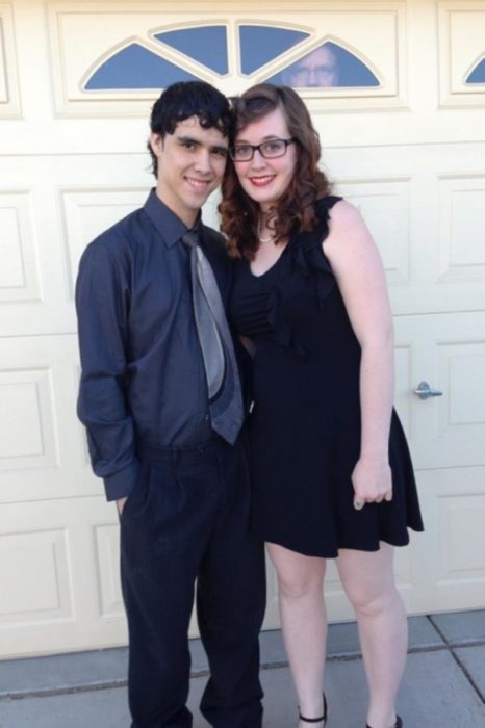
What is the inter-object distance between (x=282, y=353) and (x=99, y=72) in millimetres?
1225

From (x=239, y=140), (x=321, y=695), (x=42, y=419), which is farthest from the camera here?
(x=42, y=419)

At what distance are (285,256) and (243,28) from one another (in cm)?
104

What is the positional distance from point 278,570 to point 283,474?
32 cm

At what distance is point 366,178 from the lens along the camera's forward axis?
2361mm

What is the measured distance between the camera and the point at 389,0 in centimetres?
227

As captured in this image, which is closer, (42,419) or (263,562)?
(263,562)

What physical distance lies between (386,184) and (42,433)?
154 cm

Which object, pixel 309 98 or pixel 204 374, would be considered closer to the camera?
pixel 204 374

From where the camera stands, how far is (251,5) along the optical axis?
7.27 ft

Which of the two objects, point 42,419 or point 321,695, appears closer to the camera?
point 321,695

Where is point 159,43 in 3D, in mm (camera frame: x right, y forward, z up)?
(-279, 2229, 1084)

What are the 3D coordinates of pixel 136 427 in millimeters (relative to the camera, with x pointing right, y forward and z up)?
(-277, 1729, -168)

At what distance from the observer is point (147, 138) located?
7.44 ft

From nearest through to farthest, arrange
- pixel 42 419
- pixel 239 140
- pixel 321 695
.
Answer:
pixel 239 140
pixel 321 695
pixel 42 419

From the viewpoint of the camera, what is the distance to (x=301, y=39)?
2275 mm

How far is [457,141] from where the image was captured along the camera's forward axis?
2373mm

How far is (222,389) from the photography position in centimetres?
171

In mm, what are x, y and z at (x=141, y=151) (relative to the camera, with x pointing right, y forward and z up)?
(-350, 2275, 734)

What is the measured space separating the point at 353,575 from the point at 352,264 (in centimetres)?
84

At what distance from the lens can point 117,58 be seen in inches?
87.4

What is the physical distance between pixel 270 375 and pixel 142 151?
1.02 m

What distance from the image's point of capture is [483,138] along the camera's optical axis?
238 centimetres
